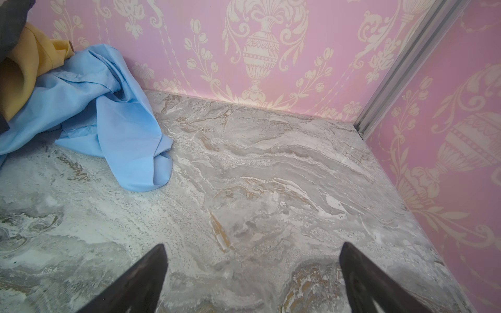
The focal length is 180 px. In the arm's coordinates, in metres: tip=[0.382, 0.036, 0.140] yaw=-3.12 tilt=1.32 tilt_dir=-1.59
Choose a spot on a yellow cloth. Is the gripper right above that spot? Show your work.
Yellow cloth: at (44, 53)
Going straight down, the gripper lands at: (230, 305)
Offset right in the image ≈ -0.306 m
Offset up in the image ≈ 0.254 m
Image right, in the arm's axes = (cos(yaw), sin(yaw)) = (cos(-3.12), sin(-3.12)) = (-1.000, -0.022)
Image up, in the arm's axes = (-sin(yaw), cos(yaw)) = (0.022, -1.000)
Move = offset right × image right + offset up × image up = -0.306 × (-1.000, -0.022) + 0.254 × (0.022, -1.000) = (0.312, -0.247) m
Goal = tip + move = (0.382, 0.036) + (0.312, -0.247) = (0.694, -0.211) m
Distance to move = √(0.312² + (-0.247)²) = 0.398 m
Lined up (within 0.02 m)? 0.398 ≥ 0.02, so no
